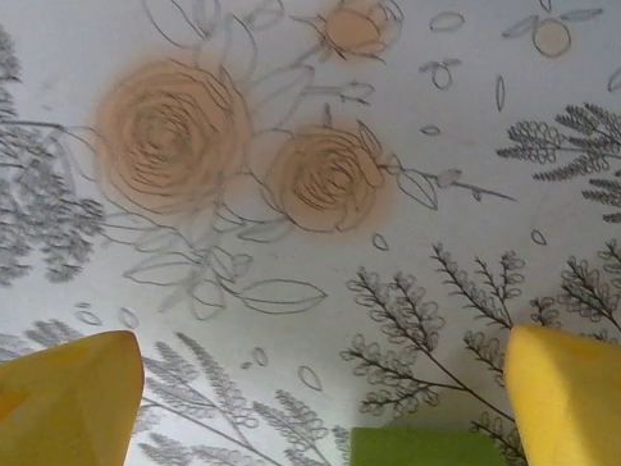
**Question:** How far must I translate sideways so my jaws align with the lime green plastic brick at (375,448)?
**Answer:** It comes to 0.012 m right.

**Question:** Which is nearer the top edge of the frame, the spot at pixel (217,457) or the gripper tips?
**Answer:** The gripper tips are closer to the top edge than the spot at pixel (217,457).

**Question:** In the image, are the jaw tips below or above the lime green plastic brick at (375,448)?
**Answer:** In the image, the jaw tips are above the lime green plastic brick at (375,448).

